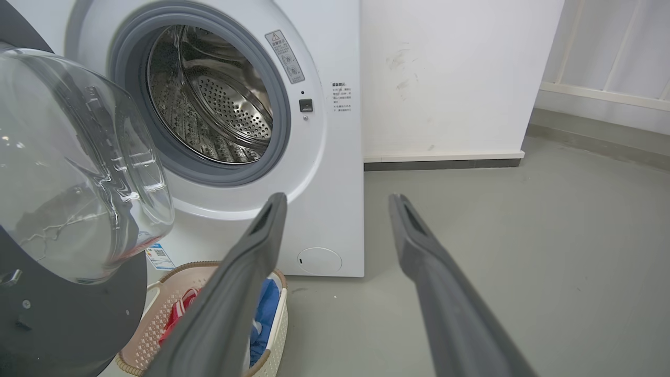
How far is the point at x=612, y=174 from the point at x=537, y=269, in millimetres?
Straight line: 716 millimetres.
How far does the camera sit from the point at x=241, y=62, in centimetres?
Roughly 77 centimetres from the viewpoint.
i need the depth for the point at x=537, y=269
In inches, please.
It's roughly 27 inches from the lens.
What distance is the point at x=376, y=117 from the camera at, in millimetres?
The depth is 1040 millimetres.
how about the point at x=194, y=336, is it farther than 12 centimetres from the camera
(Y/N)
N
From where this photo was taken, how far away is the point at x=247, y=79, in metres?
About 0.81 metres.
